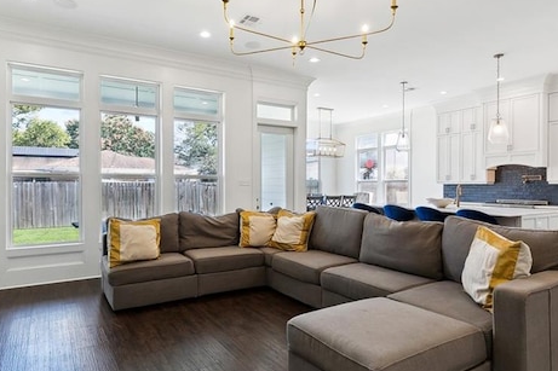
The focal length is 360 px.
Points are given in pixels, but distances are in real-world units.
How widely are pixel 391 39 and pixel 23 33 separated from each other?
448 centimetres

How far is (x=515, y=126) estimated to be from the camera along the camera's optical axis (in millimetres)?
6798

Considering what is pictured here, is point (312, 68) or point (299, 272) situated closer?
point (299, 272)

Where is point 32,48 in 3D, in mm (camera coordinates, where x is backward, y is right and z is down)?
(-4058, -2969, -1639)

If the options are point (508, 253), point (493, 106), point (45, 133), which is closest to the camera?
point (508, 253)

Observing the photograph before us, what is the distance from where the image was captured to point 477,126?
7.36 metres

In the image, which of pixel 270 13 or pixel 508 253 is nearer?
pixel 508 253

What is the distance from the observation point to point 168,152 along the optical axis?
4977 mm

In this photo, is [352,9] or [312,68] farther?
[312,68]

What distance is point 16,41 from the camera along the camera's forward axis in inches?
156

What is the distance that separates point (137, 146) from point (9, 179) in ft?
5.10

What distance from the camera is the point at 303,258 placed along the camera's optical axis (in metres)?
3.73

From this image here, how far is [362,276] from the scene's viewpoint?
302 centimetres

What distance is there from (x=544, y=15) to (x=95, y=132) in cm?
536

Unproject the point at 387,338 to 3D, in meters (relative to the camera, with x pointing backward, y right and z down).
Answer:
(-1.75, 0.51, 0.73)

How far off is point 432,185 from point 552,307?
6648 mm

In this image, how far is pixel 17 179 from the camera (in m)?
4.09

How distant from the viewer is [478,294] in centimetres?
228

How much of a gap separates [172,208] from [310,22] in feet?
10.0

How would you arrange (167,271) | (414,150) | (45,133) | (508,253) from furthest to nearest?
1. (414,150)
2. (45,133)
3. (167,271)
4. (508,253)

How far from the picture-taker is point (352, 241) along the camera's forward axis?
3.70 m

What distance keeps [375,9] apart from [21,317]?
4644 millimetres

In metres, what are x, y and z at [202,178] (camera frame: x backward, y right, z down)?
(-5.41, -1.19, -0.11)
